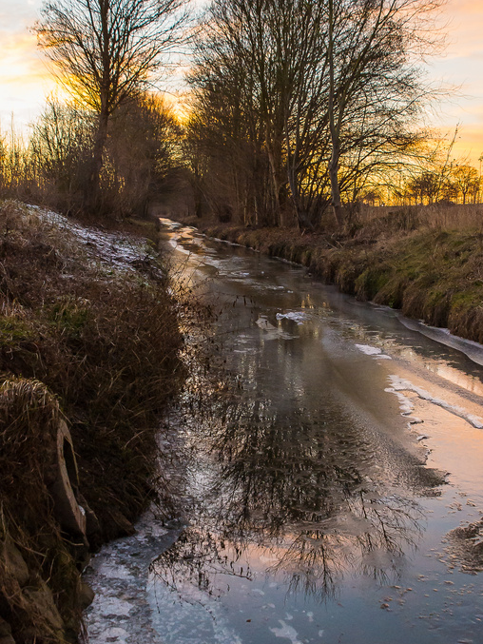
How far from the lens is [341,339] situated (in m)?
9.36

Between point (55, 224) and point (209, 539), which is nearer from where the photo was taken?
point (209, 539)

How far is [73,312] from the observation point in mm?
5436

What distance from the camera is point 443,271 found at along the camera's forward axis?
1149 centimetres

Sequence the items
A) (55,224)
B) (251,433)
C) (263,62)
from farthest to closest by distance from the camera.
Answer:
(263,62) → (55,224) → (251,433)

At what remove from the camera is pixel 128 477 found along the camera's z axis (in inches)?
164

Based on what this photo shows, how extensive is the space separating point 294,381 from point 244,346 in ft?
5.83

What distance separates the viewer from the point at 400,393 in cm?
663

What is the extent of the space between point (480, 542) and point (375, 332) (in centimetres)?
641

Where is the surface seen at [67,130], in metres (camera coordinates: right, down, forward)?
(-5.05, -5.60, 18.94)

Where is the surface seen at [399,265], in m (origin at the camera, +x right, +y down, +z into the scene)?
(3.42, -1.21, 13.42)

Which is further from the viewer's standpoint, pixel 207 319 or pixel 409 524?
pixel 207 319

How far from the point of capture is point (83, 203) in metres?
18.7

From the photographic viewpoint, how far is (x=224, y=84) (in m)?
26.5

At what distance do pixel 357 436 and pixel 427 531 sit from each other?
162 cm

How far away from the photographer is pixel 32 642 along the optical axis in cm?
233

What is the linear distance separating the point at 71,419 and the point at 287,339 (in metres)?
5.47

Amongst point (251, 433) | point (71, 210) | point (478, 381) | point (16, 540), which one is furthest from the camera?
point (71, 210)

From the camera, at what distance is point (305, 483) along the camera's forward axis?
445 centimetres

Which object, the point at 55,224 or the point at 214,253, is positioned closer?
the point at 55,224

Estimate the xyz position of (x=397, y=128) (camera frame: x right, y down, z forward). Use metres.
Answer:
(5.03, -6.20, 19.99)

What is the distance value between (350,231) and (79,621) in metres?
18.1

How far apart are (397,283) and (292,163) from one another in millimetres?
12429
